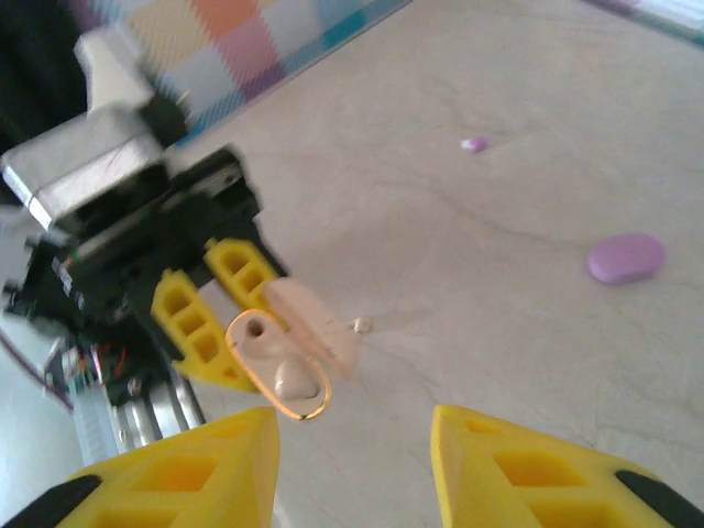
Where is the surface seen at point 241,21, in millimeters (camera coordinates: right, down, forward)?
(-163, -377, 663)

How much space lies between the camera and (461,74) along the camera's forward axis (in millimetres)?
592

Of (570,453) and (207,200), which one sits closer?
(570,453)

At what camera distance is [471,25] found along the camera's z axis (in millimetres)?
637

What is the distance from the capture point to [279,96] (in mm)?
673

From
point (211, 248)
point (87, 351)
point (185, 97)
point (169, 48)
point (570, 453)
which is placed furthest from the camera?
point (185, 97)

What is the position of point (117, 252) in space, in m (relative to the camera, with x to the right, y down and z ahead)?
(-0.099, -0.006, 0.185)

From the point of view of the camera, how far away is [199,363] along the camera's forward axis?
7.15 inches

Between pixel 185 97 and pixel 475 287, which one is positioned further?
pixel 185 97

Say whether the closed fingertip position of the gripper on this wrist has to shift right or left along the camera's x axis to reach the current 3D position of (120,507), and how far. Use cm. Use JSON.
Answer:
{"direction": "left", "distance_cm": 3.2}

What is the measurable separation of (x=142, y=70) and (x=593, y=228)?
0.430m

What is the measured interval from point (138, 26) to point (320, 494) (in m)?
0.634

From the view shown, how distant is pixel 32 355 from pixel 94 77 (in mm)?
544

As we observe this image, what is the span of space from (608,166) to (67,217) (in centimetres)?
50.5

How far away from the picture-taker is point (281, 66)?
75.0 cm

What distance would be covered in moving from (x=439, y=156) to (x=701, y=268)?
11.28 inches

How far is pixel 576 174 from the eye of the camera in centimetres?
46.9

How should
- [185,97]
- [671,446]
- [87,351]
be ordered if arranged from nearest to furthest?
[671,446] → [87,351] → [185,97]

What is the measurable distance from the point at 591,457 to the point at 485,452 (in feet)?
0.053

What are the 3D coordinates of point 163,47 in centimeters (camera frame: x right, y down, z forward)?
(-27.0, -32.0, 63.0)

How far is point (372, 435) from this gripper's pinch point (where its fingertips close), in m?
0.324

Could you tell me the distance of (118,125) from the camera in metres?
0.136

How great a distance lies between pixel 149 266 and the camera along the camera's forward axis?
18.6 centimetres

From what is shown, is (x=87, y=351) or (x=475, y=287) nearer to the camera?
(x=475, y=287)

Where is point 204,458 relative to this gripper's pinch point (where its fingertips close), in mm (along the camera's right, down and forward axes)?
(-25, -4, -23)

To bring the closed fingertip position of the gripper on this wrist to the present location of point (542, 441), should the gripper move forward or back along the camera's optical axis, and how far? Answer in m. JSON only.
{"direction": "back", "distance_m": 0.021}

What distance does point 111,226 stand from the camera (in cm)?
18.9
